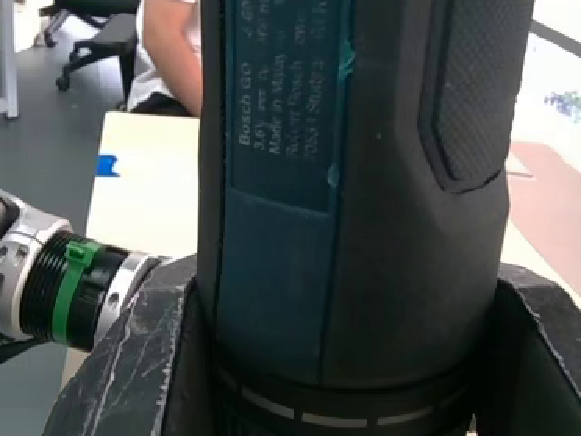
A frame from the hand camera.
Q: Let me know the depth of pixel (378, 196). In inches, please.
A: 2.4
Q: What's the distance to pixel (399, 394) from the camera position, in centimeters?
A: 7.0
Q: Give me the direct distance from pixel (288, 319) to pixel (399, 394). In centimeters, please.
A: 1.6
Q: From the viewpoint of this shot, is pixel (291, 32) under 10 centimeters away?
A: Yes
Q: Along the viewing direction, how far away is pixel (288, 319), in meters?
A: 0.067
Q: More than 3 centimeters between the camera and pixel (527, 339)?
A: Yes
